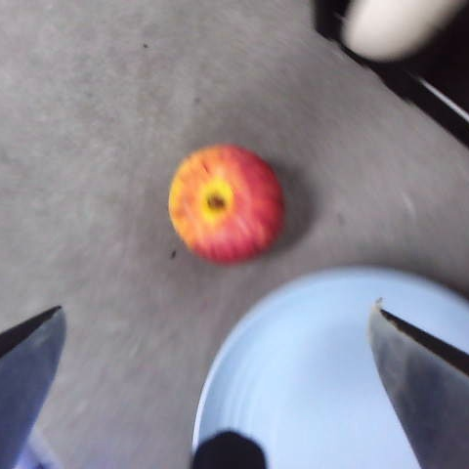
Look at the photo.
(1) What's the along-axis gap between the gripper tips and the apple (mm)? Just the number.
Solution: 127
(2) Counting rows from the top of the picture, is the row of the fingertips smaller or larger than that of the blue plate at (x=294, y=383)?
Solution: smaller
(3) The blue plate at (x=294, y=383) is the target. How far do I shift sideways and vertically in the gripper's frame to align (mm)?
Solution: 46 right and 118 down
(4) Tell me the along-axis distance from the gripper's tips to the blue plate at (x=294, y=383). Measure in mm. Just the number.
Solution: 112
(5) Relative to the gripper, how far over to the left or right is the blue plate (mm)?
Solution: 46 right
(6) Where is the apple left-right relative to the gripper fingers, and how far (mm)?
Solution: 3 right
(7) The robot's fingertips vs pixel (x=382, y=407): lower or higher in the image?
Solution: higher
